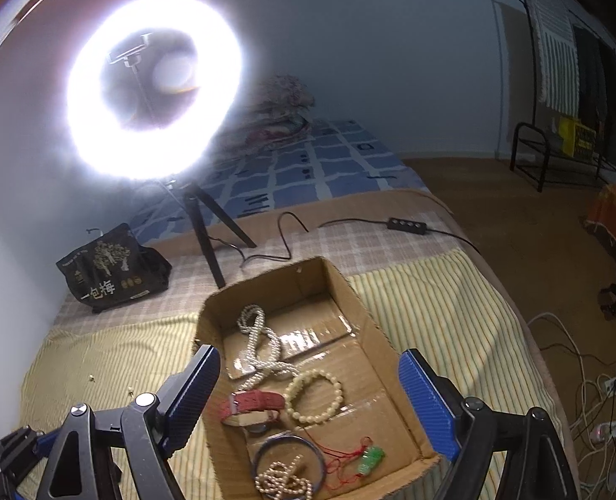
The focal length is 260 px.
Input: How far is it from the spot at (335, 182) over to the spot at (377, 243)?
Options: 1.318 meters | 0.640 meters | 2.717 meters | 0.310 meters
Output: 0.310 meters
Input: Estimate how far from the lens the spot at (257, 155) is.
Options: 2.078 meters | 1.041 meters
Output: 1.041 meters
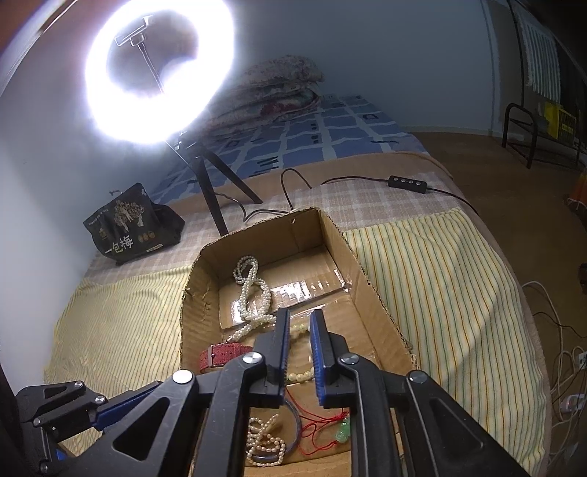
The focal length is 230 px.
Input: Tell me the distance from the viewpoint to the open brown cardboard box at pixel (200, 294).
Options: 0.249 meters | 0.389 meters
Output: 0.249 meters
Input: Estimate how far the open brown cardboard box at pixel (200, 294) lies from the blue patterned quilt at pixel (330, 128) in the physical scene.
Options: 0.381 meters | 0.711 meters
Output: 0.711 meters
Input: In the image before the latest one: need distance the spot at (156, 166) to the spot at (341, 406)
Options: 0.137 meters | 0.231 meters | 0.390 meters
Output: 0.390 meters
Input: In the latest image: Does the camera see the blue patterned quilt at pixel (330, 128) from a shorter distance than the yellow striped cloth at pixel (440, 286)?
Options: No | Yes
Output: No
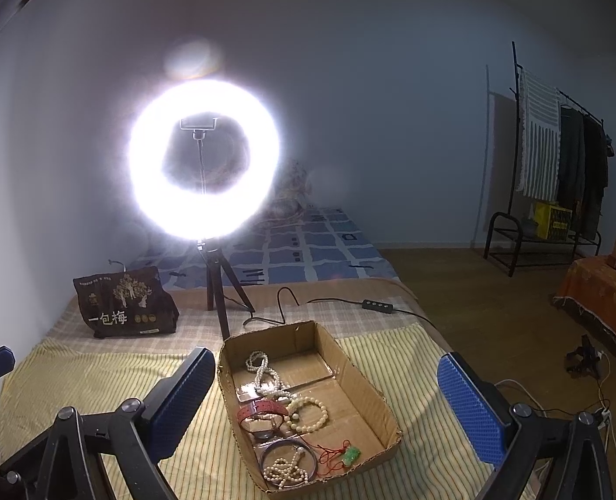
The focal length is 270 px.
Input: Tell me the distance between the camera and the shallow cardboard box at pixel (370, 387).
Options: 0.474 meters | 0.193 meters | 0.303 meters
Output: 0.303 meters
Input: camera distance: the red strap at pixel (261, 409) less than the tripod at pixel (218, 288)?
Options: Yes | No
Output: Yes
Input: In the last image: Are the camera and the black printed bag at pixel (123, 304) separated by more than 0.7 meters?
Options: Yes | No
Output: No
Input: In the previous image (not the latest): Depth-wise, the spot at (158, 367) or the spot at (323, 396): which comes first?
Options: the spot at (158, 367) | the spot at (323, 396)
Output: the spot at (323, 396)
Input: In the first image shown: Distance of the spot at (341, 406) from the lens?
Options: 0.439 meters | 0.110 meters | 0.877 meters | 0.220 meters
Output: 0.220 meters
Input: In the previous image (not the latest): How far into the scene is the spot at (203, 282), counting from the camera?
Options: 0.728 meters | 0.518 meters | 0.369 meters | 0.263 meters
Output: 0.263 meters
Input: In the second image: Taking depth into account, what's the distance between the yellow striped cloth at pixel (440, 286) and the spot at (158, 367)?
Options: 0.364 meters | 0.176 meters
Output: 0.364 meters
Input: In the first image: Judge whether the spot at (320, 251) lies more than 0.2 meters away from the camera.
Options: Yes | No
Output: Yes
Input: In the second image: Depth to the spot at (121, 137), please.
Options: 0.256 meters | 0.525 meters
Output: 0.256 meters
